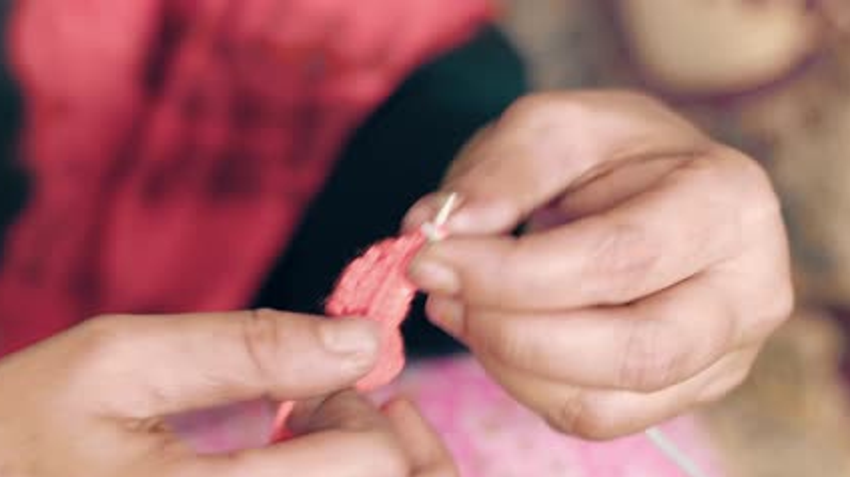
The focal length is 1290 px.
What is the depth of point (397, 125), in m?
0.416
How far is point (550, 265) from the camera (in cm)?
29.9
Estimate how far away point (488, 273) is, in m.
0.298
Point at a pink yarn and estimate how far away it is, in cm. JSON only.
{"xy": [373, 303], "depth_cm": 30.5}
